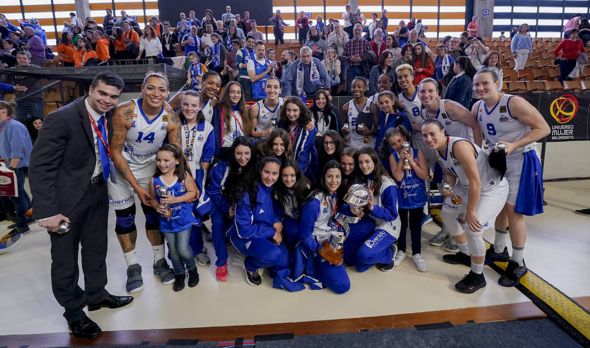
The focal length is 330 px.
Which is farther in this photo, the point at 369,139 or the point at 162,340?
the point at 369,139

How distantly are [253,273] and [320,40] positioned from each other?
723 centimetres

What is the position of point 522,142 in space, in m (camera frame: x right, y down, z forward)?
(1.93, -0.26, 2.83)

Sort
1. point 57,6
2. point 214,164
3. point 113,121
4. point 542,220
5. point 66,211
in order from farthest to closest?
point 57,6
point 542,220
point 214,164
point 113,121
point 66,211

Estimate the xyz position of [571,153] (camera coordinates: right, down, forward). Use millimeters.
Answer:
(5202, -391, 6273)

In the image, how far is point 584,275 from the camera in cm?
304

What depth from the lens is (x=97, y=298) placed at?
2.66m

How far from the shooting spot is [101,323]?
102 inches

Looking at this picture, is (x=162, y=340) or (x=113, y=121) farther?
(x=113, y=121)

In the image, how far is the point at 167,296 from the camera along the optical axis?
2949 millimetres

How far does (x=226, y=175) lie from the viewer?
3430 mm

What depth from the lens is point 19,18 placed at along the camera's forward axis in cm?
1709

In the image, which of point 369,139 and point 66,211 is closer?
point 66,211

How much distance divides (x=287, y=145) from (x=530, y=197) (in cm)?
220

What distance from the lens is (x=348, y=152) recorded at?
326 cm

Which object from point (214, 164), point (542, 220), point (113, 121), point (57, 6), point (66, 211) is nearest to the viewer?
point (66, 211)

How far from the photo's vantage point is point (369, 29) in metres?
11.1

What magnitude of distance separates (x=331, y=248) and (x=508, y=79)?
9.82 meters

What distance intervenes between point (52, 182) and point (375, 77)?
17.0 feet

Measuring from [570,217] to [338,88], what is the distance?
446 cm

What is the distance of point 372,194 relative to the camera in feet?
10.8

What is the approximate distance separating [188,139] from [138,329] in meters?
1.74

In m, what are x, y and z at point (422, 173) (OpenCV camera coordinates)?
(1.28, -0.01, 3.36)
